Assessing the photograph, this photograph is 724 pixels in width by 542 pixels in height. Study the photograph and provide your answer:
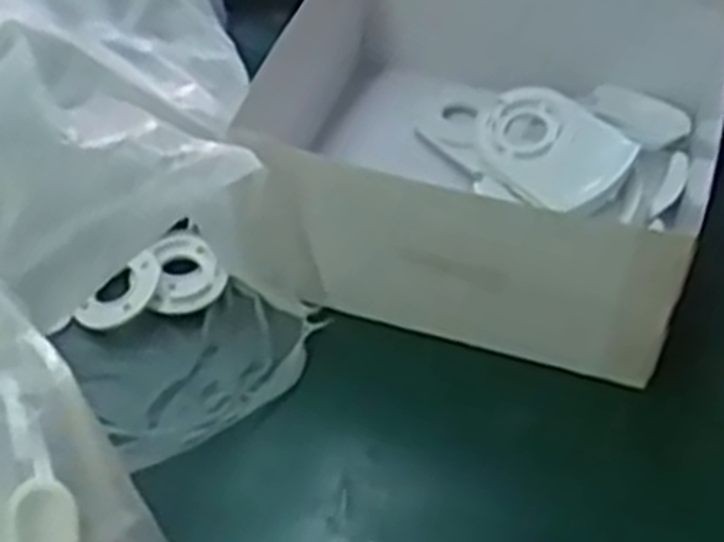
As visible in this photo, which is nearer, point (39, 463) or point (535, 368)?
point (39, 463)

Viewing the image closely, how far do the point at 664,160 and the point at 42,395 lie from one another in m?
0.348

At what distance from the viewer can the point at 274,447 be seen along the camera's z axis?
0.466m

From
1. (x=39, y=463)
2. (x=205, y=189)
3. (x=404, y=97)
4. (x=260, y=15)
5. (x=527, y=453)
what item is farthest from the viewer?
(x=260, y=15)

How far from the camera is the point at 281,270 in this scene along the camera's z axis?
516 mm

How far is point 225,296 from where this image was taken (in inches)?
20.48

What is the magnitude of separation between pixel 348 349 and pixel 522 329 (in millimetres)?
80

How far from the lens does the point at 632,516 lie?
462 millimetres

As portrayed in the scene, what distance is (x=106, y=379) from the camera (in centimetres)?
48.6

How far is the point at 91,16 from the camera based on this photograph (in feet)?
1.784

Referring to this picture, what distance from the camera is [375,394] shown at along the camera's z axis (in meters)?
0.494

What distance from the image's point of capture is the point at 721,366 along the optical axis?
515mm

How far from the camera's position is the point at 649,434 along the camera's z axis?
1.601 feet

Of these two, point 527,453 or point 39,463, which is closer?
point 39,463

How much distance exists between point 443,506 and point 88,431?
154 mm

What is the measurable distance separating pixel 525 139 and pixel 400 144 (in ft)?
0.270

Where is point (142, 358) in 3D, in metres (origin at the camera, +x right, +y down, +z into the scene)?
(-0.098, 0.039, 0.497)

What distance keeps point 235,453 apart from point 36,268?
111 mm

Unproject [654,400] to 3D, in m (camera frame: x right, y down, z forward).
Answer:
(0.131, 0.058, 0.496)

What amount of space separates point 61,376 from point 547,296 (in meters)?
0.207

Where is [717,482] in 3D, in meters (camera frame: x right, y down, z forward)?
(0.153, 0.091, 0.475)

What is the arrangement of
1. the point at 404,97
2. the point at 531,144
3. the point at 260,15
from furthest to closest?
the point at 260,15 → the point at 404,97 → the point at 531,144

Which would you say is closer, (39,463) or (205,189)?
(39,463)
